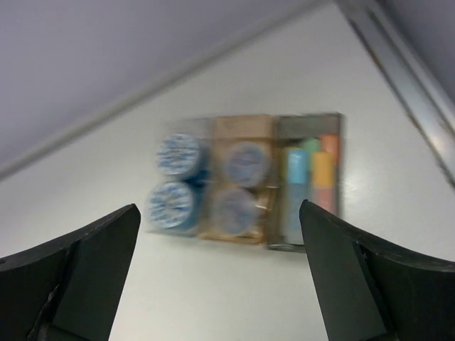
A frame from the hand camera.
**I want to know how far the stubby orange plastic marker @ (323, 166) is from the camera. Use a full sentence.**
Measured from the camera, the stubby orange plastic marker @ (323, 166) is 329 millimeters away.

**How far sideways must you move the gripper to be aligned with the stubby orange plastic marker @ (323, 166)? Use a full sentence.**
To line the gripper up with the stubby orange plastic marker @ (323, 166), it needs to move 116 millimeters to the right.

